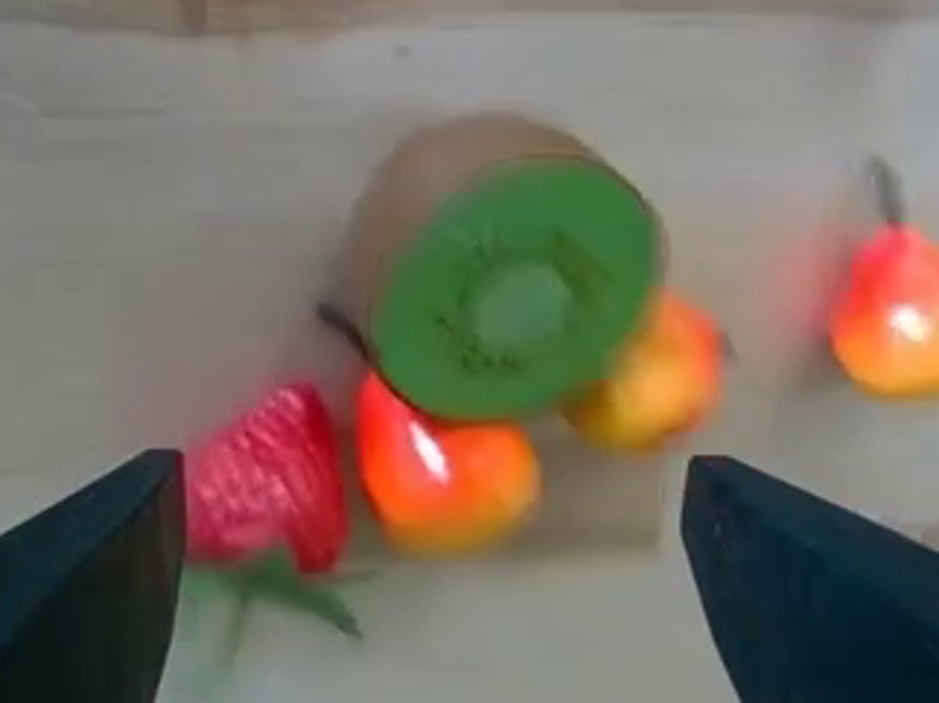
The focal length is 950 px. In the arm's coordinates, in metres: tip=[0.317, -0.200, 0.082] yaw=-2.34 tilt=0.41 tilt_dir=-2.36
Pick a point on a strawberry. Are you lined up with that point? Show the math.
Strawberry: at (266, 479)
Where the gripper would land: (250, 321)
Error right in the image ~ -0.006 m
Error up in the image ~ -0.018 m
Image right, in the arm's axes = (cos(yaw), sin(yaw)) = (cos(-2.34), sin(-2.34)) = (-0.696, -0.718)
Image up, in the arm's axes = (-sin(yaw), cos(yaw)) = (0.718, -0.696)
Move = error right * image right + error up * image up = -0.006 * (-0.696, -0.718) + (-0.018) * (0.718, -0.696) = (-0.009, 0.017) m
New position = tip + move = (0.317, -0.200) + (-0.009, 0.017) = (0.308, -0.183) m
Length of the move = sqrt((-0.009)**2 + 0.017**2) = 0.019 m
Lined up (within 0.02 m)? 0.019 < 0.02, so yes
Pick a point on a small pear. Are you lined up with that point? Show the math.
Small pear: at (911, 319)
Where the gripper would land: (250, 321)
Error right in the image ~ 0.128 m
Error up in the image ~ -0.007 m
Image right, in the arm's axes = (cos(yaw), sin(yaw)) = (cos(-2.34), sin(-2.34)) = (-0.696, -0.718)
Image up, in the arm's axes = (-sin(yaw), cos(yaw)) = (0.718, -0.696)
Move = error right * image right + error up * image up = 0.128 * (-0.696, -0.718) + (-0.007) * (0.718, -0.696) = (-0.094, -0.087) m
New position = tip + move = (0.317, -0.200) + (-0.094, -0.087) = (0.223, -0.287) m
Length of the move = sqrt((-0.094)**2 + (-0.087)**2) = 0.128 m
Lined up (within 0.02 m)? 0.128 >= 0.02, so no
